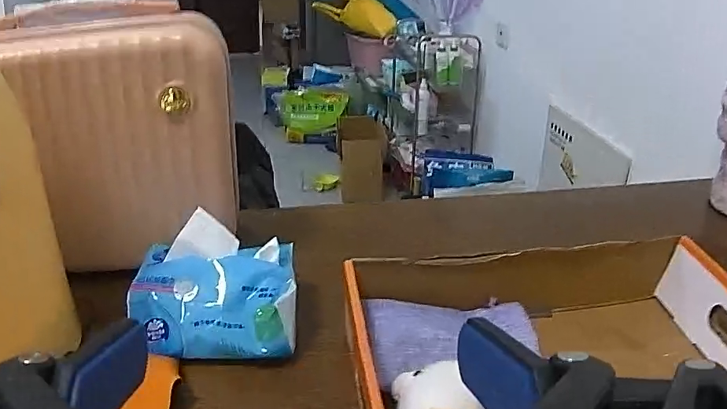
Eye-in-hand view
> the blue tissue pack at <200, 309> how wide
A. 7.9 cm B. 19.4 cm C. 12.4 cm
A
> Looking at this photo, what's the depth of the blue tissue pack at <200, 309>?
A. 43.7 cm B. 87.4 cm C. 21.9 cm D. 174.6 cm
A
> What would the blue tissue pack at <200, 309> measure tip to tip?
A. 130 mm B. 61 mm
A
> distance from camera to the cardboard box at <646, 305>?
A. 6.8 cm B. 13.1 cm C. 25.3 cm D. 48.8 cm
D
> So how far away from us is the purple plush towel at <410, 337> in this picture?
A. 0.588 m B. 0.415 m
B
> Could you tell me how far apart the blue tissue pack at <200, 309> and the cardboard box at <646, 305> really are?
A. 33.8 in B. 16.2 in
B
